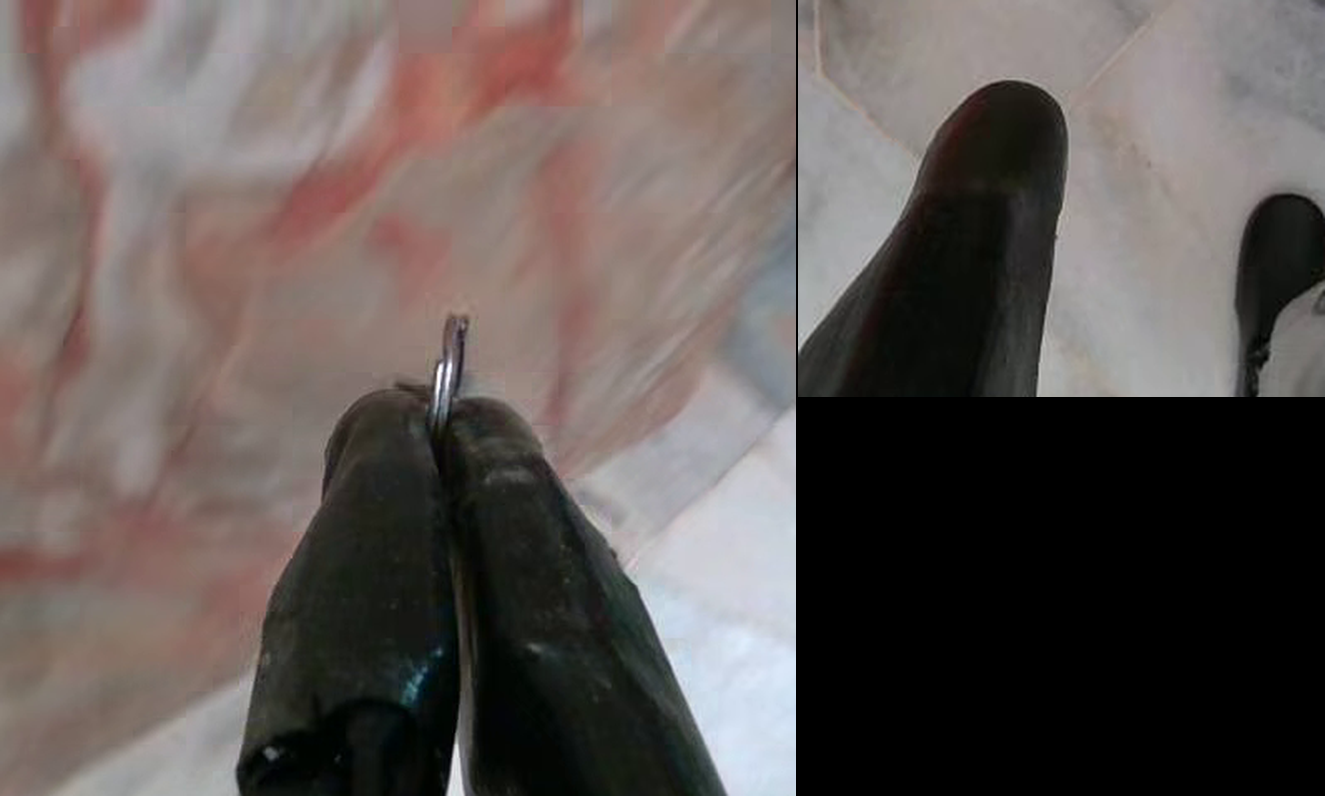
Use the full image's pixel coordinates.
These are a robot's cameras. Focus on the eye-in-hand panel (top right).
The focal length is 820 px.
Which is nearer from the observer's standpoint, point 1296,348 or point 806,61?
point 1296,348

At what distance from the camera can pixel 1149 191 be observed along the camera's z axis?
0.652 meters

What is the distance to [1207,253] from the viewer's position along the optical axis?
0.646 meters

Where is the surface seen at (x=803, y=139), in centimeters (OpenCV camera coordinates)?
(-21.2, -5.1, 69.4)

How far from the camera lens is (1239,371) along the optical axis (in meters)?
0.618

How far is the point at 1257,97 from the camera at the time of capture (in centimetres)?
63.6

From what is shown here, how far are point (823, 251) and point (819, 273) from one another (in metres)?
0.018

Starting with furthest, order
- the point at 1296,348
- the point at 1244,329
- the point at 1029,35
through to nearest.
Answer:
the point at 1029,35 > the point at 1244,329 > the point at 1296,348

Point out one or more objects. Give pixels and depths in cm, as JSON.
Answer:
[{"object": "pale marble tile floor", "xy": [1109, 6], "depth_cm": 65.0}]

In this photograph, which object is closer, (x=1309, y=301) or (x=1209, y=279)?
(x=1309, y=301)

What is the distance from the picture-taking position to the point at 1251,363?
58.6 cm

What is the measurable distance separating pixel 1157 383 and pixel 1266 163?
194 mm

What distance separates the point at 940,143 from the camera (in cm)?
9.2

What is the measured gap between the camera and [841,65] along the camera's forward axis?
68.6cm

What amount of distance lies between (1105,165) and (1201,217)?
88 millimetres

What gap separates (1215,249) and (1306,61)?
0.168 m

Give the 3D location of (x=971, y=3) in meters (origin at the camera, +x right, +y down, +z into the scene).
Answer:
(-0.075, -0.162, 0.667)

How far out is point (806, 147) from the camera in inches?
27.29
